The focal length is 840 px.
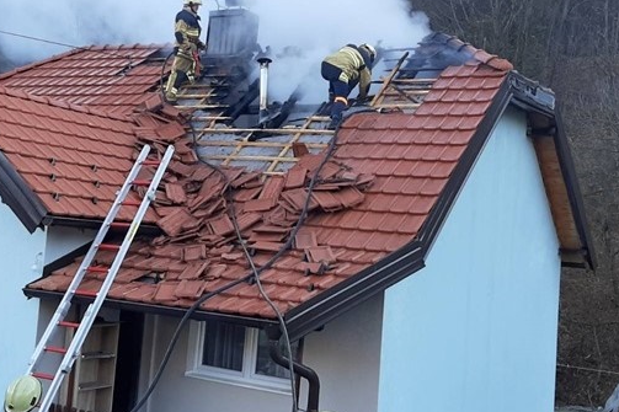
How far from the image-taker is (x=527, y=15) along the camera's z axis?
1144 inches

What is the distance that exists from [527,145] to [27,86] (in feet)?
26.5

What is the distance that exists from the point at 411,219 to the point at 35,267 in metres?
3.62

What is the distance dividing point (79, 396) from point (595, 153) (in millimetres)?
21075

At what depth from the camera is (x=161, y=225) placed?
27.8ft

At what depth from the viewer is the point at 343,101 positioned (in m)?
9.75

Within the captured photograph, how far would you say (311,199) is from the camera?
7.94m

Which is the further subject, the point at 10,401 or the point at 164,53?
the point at 164,53

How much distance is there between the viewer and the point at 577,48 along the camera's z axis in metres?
32.3

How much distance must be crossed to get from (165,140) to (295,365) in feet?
13.5

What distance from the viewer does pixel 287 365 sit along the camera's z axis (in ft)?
22.1

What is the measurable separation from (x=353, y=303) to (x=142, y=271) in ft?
7.45

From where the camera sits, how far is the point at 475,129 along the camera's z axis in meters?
8.29

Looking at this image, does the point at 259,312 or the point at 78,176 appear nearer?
the point at 259,312

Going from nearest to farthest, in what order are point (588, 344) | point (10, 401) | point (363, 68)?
point (10, 401)
point (363, 68)
point (588, 344)

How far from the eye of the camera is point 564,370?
21.6 metres

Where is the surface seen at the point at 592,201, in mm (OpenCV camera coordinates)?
(8183, -145, 24577)

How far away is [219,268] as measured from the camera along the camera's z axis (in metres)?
7.52

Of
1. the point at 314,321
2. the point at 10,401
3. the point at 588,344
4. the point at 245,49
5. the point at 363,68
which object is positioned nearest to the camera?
the point at 10,401

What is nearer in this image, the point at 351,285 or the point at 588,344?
the point at 351,285

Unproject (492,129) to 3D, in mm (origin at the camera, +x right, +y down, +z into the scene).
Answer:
(1880, -784, 8674)

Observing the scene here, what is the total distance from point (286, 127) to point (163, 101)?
1849 mm

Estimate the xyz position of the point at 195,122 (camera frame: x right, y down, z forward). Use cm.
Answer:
(-147, -107, 1067)
